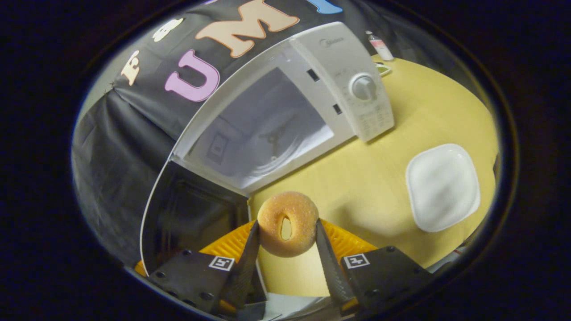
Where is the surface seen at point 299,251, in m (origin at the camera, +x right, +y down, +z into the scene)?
(0.013, 0.091, 0.109)

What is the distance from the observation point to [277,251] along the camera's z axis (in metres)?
0.110

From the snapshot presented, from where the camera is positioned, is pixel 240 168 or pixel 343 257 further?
pixel 240 168

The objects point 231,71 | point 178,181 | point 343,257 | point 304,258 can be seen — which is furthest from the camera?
point 231,71

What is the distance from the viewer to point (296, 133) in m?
0.340

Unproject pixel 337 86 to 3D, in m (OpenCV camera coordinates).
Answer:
(0.068, -0.117, 0.154)

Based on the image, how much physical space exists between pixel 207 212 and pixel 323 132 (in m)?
0.338

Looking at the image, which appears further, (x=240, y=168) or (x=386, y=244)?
(x=240, y=168)

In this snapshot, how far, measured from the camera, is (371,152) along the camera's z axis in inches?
9.58

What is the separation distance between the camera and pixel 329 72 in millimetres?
137

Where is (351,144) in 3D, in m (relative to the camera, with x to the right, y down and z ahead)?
(0.143, -0.050, 0.284)

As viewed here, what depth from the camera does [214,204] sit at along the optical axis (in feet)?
1.009

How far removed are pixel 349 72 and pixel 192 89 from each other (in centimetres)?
71.8

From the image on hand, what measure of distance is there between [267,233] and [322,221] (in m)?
0.056

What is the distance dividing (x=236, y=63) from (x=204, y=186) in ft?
1.887

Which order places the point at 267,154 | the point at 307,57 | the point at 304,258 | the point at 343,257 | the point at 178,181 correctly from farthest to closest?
1. the point at 267,154
2. the point at 178,181
3. the point at 304,258
4. the point at 307,57
5. the point at 343,257

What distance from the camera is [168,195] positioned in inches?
8.58

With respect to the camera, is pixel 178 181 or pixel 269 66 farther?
pixel 178 181

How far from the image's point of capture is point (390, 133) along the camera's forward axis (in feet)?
0.746

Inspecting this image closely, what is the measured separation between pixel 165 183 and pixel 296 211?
0.275 m

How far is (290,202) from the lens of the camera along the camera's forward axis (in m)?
0.138

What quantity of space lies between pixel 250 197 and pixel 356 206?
0.294 m

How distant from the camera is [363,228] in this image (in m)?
0.183
